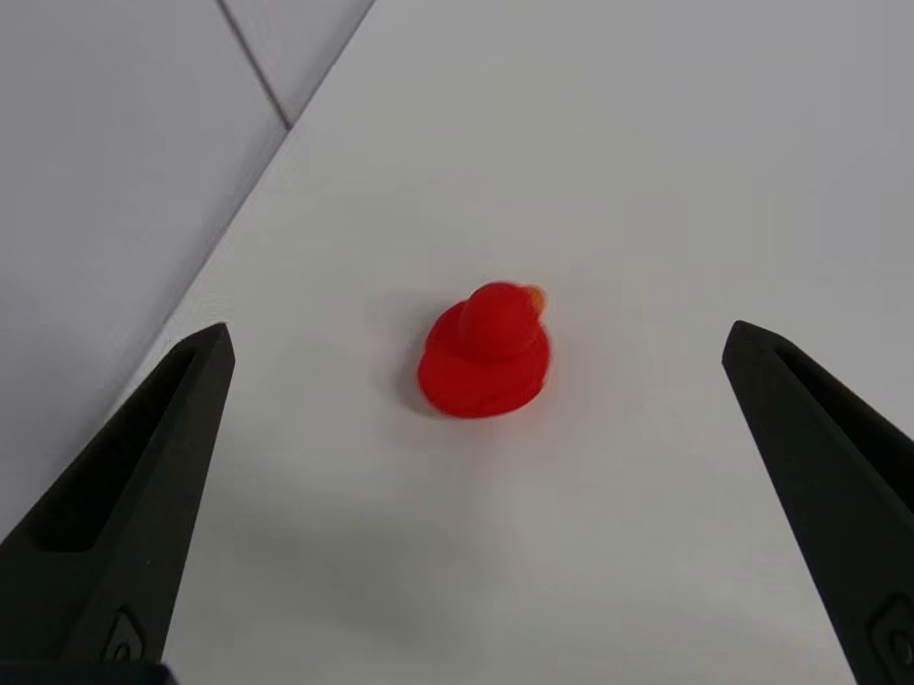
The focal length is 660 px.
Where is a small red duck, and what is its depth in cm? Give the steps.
Pixel: (484, 362)
Edge pixels: (484, 285), (484, 416)
Span in pixels = 416 - 285 = 131 px
True span ≈ 4.5 cm
Distance = focal length · true span / span in pixels = 660 · 4.5 / 131 = 22.7 cm
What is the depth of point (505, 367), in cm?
22.7
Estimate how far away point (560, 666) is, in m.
0.210
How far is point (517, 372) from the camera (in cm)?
22.7
